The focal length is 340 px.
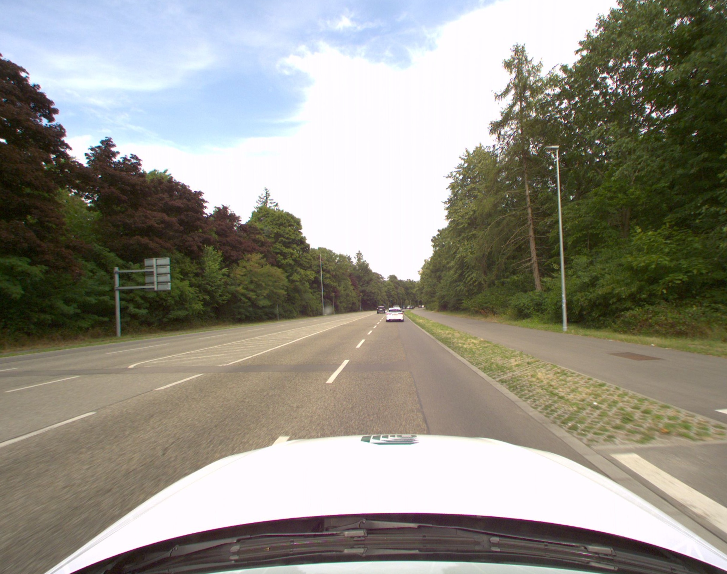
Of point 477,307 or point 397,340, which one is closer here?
point 397,340

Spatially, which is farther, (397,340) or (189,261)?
(189,261)

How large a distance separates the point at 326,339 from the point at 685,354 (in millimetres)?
12882

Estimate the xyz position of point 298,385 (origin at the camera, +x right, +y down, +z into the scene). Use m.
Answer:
(-1.27, 1.93, 6.76)

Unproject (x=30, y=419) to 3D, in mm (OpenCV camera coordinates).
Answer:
(-4826, 1912, 5205)

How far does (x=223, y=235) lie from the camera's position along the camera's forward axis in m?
41.1

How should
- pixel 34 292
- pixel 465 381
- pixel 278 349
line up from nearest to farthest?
pixel 465 381 < pixel 278 349 < pixel 34 292

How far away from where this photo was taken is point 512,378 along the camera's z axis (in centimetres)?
680

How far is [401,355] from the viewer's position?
10606 millimetres

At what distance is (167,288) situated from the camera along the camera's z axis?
23.8m

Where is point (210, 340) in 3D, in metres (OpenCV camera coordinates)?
(-7.69, 2.74, 17.75)

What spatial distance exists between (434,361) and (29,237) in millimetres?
20523

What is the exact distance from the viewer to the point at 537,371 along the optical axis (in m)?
7.20

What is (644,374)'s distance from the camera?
6401 mm

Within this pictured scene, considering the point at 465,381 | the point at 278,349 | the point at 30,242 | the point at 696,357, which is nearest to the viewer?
the point at 465,381

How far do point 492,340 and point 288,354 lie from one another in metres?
8.18

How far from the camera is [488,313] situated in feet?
102

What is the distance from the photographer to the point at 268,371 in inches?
330

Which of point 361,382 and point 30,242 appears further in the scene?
point 30,242

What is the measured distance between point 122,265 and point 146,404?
26.9 metres

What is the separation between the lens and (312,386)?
6.64 meters

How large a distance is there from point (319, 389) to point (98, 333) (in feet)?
79.0

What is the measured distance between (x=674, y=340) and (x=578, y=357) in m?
4.17
